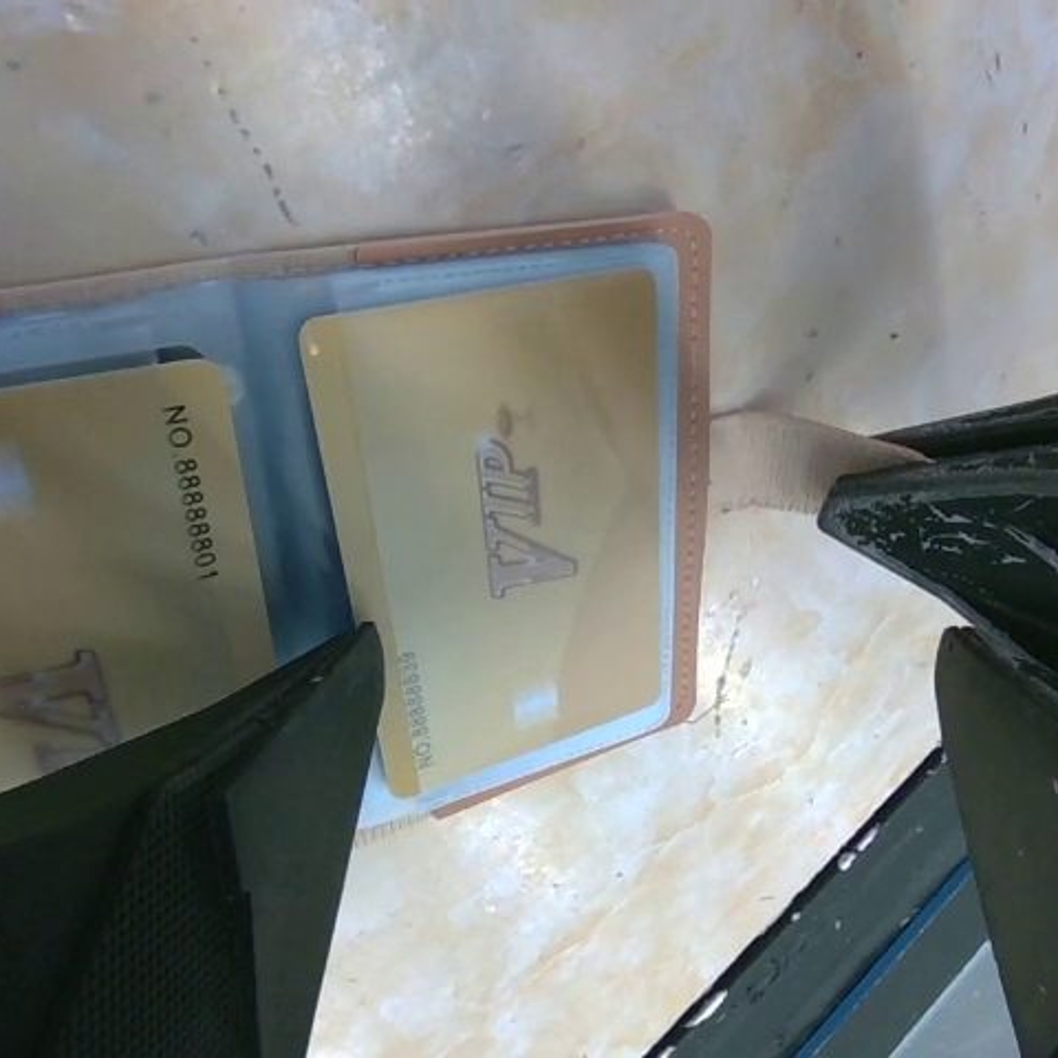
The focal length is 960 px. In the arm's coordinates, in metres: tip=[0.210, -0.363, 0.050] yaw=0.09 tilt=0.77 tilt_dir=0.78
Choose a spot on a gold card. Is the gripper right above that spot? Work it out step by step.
Gold card: pixel (481, 391)
Where the gripper would land: (575, 595)
Offset right in the image: about -0.016 m
Offset up in the image: about 0.040 m
Image right, in the arm's axes = (cos(yaw), sin(yaw)) = (cos(0.09), sin(0.09)) = (0.996, 0.090)
Image up, in the arm's axes = (-sin(yaw), cos(yaw)) = (-0.090, 0.996)
Move = offset right * image right + offset up * image up = -0.016 * (0.996, 0.090) + 0.040 * (-0.090, 0.996) = (-0.020, 0.038) m
New position = tip + move = (0.210, -0.363) + (-0.020, 0.038) = (0.190, -0.325) m
Length of the move = sqrt((-0.020)^2 + 0.038^2) = 0.043 m
Lined up (within 0.02 m)? 0.043 >= 0.02, so no
